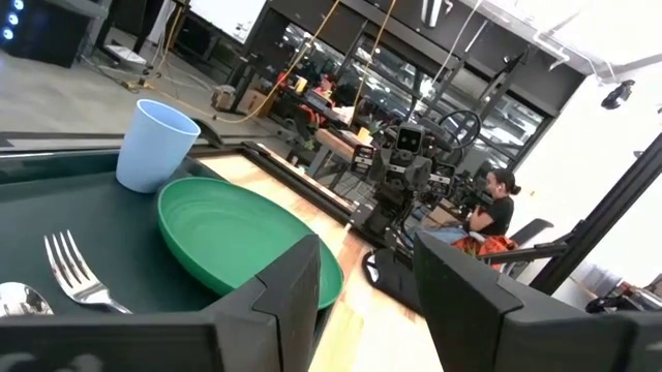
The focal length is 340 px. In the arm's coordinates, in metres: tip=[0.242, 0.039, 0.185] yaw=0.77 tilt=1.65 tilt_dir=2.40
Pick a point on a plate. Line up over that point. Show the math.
Plate: pixel (244, 243)
Where the gripper would land: below the image
Error right in the image ≈ -0.038 m
Error up in the image ≈ 0.313 m
Image right, in the arm's axes = (cos(yaw), sin(yaw)) = (cos(0.77), sin(0.77)) = (0.718, 0.696)
Image up, in the arm's axes = (-sin(yaw), cos(yaw)) = (-0.696, 0.718)
Move = error right * image right + error up * image up = -0.038 * (0.718, 0.696) + 0.313 * (-0.696, 0.718) = (-0.245, 0.198) m
Target = tip + move = (0.242, 0.039) + (-0.245, 0.198) = (-0.003, 0.237) m
Length of the move = sqrt((-0.245)^2 + 0.198^2) = 0.315 m
Lined up to begin with (within 0.02 m)? 0.315 >= 0.02, so no
